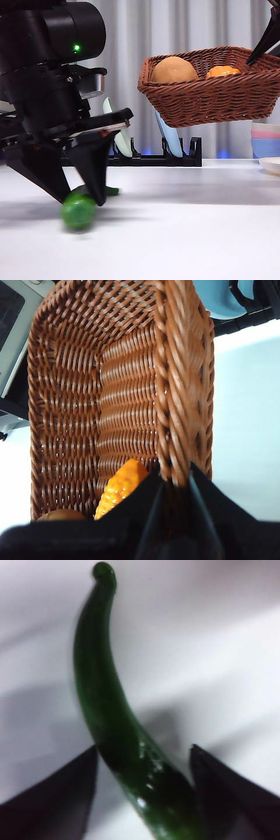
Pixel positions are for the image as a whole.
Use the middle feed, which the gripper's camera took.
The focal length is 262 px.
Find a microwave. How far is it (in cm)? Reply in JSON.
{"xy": [2, 315], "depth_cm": 60.9}
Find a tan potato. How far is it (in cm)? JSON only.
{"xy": [57, 515], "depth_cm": 22.0}
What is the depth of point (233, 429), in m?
0.376
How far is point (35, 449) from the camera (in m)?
0.232
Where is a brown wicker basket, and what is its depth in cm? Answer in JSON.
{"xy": [125, 374], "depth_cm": 23.3}
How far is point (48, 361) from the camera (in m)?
0.244
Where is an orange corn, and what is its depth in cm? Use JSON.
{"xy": [120, 490], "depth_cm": 18.7}
